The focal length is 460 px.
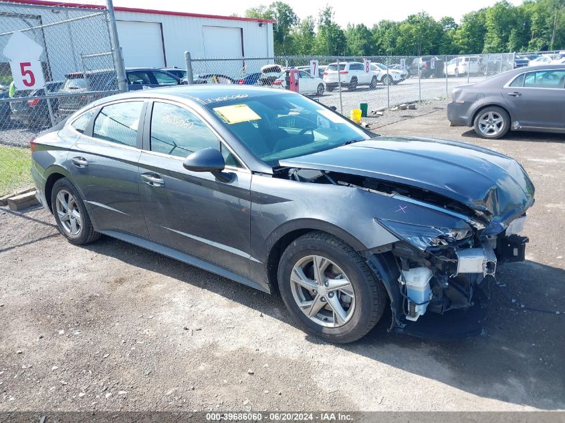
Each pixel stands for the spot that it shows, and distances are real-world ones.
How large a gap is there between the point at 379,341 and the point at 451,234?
0.95 metres

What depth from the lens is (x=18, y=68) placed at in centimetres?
685

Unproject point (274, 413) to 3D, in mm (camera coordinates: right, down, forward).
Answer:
(-45, 1138, 2611)

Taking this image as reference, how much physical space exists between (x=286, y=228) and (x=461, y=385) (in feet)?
4.71

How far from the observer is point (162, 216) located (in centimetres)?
393

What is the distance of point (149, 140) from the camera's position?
13.2ft

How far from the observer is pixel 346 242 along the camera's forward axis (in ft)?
9.45

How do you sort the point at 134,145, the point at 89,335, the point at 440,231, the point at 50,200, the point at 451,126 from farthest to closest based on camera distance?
1. the point at 451,126
2. the point at 50,200
3. the point at 134,145
4. the point at 89,335
5. the point at 440,231

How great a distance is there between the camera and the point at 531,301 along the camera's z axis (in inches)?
141

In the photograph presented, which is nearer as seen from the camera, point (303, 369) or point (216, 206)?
point (303, 369)

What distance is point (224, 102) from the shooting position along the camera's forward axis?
3.89 metres

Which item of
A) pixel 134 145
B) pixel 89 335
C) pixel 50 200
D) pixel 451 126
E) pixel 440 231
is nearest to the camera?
pixel 440 231

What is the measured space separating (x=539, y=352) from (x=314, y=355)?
144cm

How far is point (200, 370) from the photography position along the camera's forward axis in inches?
118

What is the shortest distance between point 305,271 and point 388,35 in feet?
251

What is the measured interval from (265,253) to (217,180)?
0.66m

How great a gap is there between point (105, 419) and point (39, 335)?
122 centimetres

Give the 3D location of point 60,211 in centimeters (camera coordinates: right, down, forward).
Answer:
(-245, 0, 512)

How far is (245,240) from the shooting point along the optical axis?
342 centimetres

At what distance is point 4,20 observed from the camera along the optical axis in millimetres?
17297

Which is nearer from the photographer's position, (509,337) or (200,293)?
(509,337)

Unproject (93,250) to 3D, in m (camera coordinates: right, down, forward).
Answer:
(-2.02, 0.42, 4.97)
